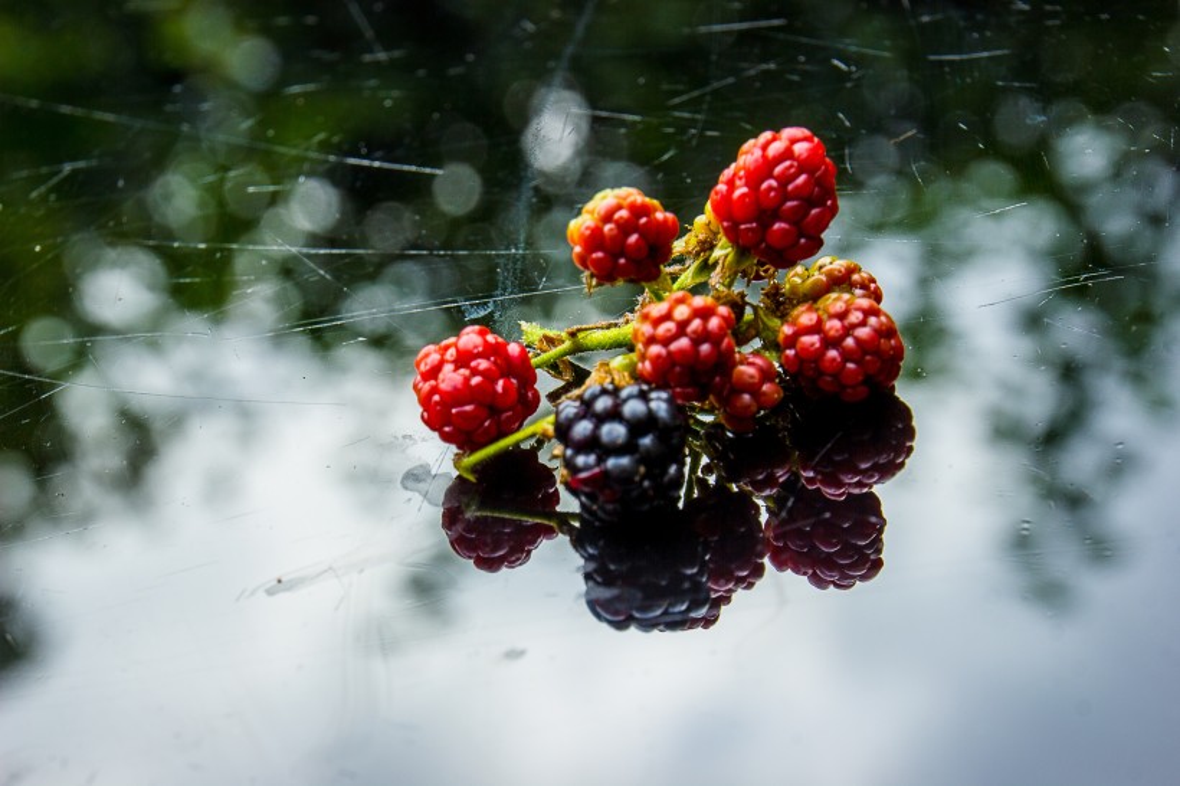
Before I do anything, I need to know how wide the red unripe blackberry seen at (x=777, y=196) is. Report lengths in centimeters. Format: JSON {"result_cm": 1.5}
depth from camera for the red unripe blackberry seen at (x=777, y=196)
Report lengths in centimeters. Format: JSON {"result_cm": 22.9}
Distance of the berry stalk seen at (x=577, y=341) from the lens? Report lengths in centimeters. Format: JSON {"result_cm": 24.2}
